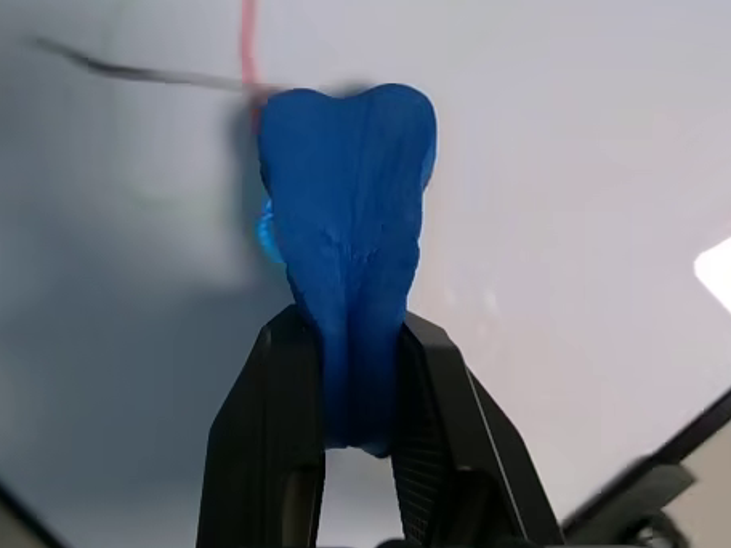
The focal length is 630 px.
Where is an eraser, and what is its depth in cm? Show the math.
Position in the image: (348, 207)
Endpoints: (347, 96), (347, 446)
Span in the image = 446 - 96 = 350 px
True span ≈ 6.8 cm
Distance = focal length * true span / span in the image = 630 * 6.8 / 350 = 12.2 cm
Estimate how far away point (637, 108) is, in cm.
15.6
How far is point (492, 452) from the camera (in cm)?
8.7
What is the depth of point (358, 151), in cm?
12.3
